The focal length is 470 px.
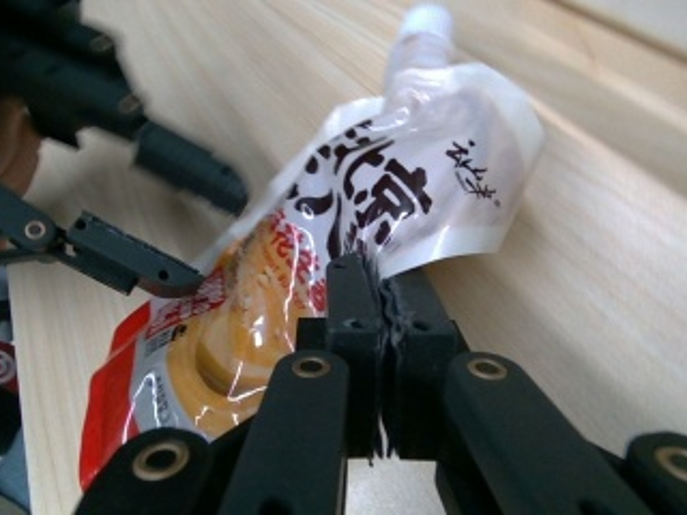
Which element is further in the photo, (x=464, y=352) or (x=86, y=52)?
(x=86, y=52)

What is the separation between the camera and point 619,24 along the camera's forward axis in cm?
13.8

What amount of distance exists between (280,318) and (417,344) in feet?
0.13

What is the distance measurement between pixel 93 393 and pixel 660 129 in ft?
0.58

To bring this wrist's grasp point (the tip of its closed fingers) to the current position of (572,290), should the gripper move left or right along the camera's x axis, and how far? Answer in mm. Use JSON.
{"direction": "right", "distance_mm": 53}

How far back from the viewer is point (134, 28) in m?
0.29

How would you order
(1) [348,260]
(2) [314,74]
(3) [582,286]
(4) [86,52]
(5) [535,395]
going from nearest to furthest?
(5) [535,395], (1) [348,260], (3) [582,286], (4) [86,52], (2) [314,74]

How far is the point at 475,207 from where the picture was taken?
0.09 meters

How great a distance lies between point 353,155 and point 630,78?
0.290 feet

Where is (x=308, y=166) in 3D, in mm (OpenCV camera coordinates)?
(-9, -24, 122)

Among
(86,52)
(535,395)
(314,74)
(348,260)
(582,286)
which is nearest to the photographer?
(535,395)

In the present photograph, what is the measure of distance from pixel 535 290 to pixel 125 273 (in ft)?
0.38

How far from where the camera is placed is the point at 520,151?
9.9 centimetres

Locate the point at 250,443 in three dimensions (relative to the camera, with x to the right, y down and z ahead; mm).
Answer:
(-11, 21, 53)

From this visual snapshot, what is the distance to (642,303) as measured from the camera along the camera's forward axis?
11.1 centimetres

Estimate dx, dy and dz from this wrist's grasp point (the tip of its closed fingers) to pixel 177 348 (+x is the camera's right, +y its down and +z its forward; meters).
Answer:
(-0.048, 0.017, 0.008)

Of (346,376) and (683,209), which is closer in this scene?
(346,376)

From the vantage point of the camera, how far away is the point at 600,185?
4.98 inches

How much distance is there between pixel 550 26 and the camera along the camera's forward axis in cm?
15.5

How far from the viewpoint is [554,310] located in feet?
0.39

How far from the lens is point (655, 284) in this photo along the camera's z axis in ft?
0.37

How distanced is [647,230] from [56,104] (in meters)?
0.18

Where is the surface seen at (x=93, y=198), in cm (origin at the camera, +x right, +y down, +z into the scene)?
(-12.6, -3.0, 22.9)

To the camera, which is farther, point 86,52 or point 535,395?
point 86,52

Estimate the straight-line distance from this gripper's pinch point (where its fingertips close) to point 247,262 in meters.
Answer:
0.03

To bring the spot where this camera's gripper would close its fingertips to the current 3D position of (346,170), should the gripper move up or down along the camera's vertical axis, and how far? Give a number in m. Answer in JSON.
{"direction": "up", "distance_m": 0.027}

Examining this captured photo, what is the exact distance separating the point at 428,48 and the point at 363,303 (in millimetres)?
72
